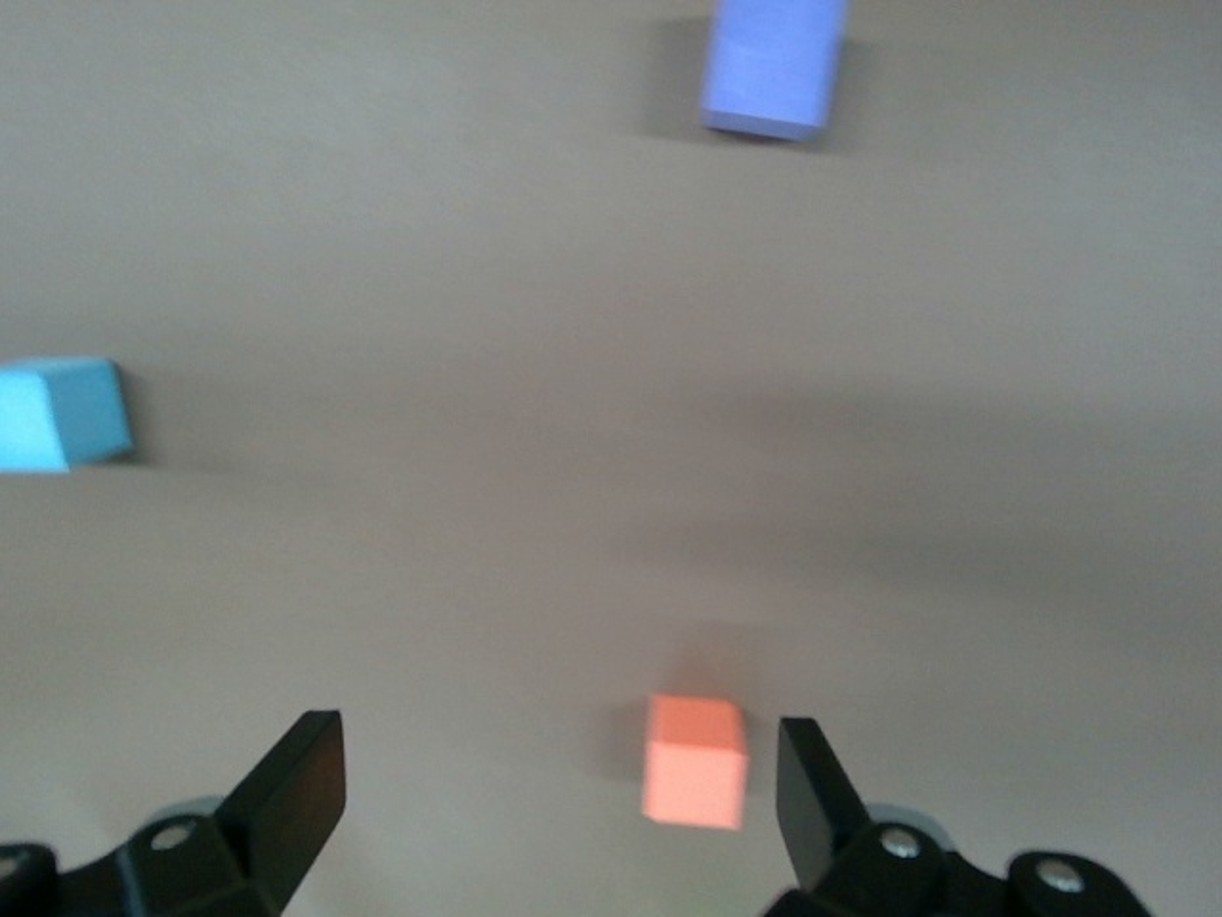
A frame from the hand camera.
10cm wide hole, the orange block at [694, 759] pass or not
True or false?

true

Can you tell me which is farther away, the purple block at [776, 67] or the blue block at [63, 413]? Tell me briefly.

The blue block is the more distant one.

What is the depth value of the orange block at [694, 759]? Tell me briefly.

Roughly 50.3cm.

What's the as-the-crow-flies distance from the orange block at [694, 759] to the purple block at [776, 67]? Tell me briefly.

About 42.5cm, straight-line.

